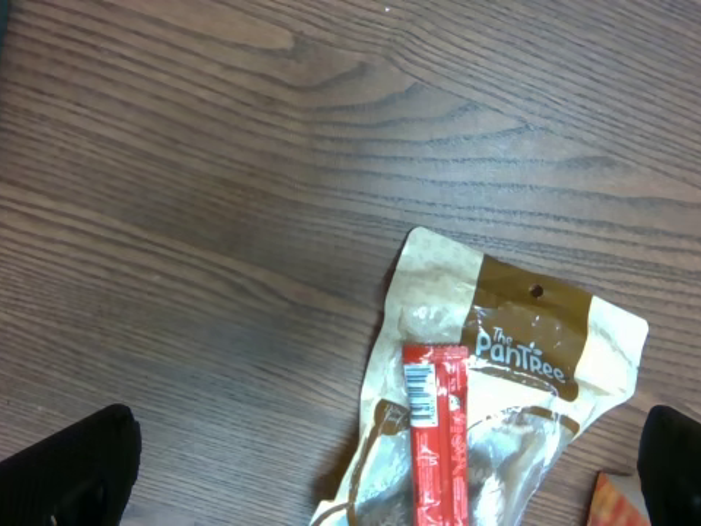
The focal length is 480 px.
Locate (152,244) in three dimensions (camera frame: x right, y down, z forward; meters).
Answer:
(-0.107, -0.010, 0.264)

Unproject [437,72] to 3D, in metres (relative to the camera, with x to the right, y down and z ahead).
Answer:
(0.046, -0.101, 0.248)

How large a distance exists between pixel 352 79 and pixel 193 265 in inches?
5.18

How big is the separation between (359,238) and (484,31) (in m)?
0.128

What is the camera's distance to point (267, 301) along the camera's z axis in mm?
268

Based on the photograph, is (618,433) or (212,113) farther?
(618,433)

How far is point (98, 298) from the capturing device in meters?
0.270

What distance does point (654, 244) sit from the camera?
261 mm

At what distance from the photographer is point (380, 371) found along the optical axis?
263mm

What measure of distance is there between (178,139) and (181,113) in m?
0.014

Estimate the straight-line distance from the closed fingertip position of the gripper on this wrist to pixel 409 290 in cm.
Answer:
16.0

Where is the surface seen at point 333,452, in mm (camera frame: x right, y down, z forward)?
(-10, 112, 282)

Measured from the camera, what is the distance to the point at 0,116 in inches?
10.05

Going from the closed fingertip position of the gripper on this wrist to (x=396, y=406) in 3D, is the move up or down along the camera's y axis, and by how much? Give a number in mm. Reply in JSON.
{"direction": "down", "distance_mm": 45}

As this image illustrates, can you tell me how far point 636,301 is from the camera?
267 mm

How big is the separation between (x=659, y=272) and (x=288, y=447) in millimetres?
241

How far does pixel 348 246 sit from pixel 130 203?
0.118 m

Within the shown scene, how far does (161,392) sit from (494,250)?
20.6 cm

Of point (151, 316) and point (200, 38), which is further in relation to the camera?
point (151, 316)

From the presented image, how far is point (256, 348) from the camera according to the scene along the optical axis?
273mm

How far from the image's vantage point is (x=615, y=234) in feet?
0.855

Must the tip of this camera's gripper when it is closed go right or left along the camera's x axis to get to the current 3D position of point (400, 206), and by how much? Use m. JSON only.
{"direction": "right", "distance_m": 0.022}

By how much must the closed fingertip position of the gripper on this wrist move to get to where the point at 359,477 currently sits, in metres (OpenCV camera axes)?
(0.000, 0.087, 0.173)

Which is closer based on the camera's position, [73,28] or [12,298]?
[73,28]

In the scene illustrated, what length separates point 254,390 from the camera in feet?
0.907
